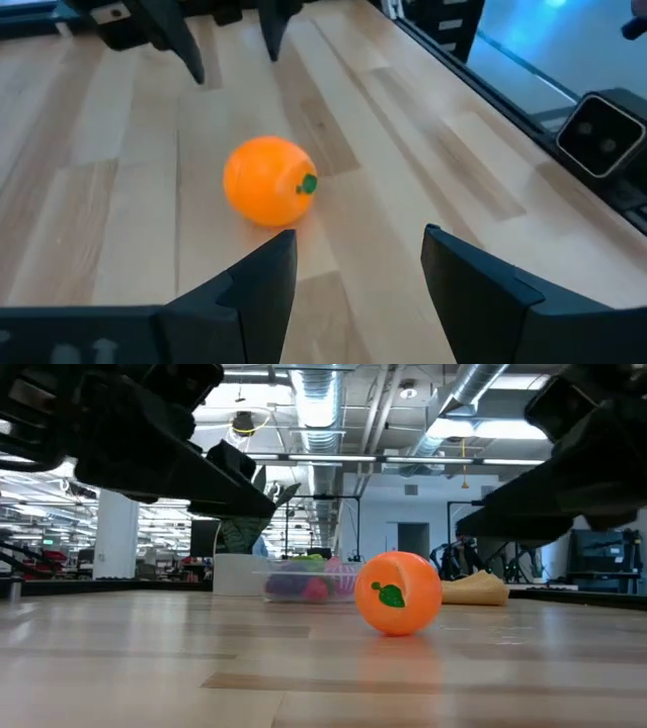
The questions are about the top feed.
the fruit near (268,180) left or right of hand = Left.
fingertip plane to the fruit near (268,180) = 7.8 centimeters.
